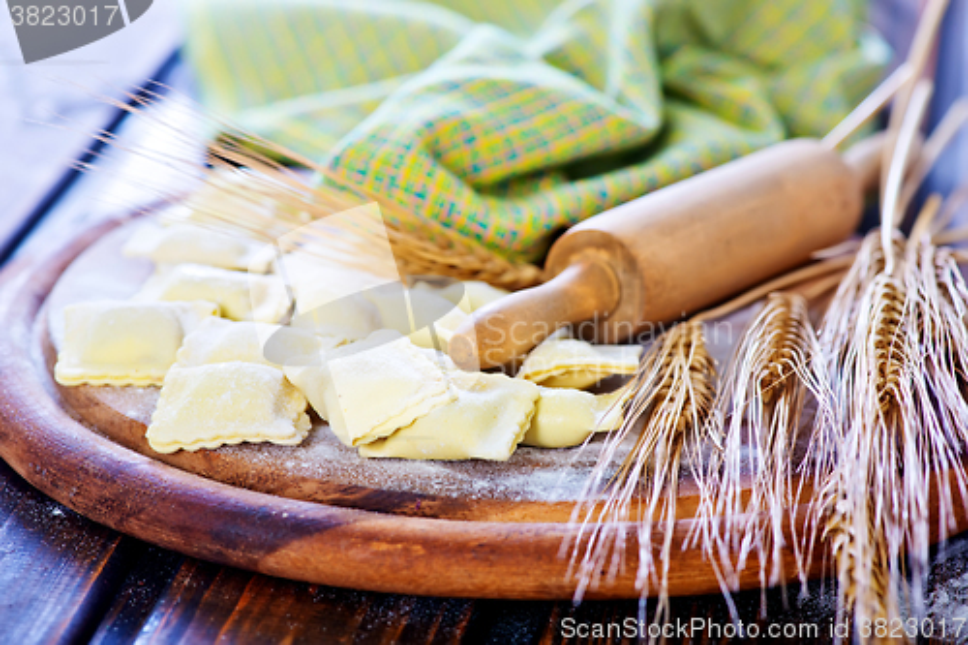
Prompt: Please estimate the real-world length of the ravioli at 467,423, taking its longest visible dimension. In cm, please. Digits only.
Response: 4.8

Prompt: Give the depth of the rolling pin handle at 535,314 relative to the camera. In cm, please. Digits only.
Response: 33.9

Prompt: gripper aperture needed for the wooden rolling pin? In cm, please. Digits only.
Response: 3.8

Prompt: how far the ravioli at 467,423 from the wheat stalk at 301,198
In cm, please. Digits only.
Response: 10.5

